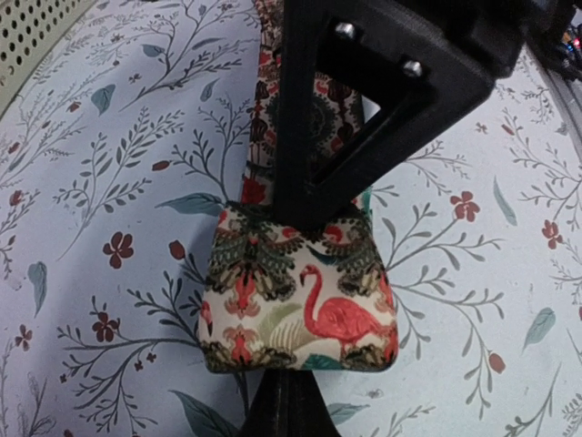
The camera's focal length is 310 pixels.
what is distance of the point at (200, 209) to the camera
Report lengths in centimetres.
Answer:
About 13.6 cm.
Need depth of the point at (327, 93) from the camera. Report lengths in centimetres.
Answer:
About 16.3 cm.
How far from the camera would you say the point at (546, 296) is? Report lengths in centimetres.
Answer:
About 11.5 cm.
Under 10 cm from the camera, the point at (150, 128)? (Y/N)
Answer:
N.
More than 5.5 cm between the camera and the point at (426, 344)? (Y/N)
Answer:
Y.
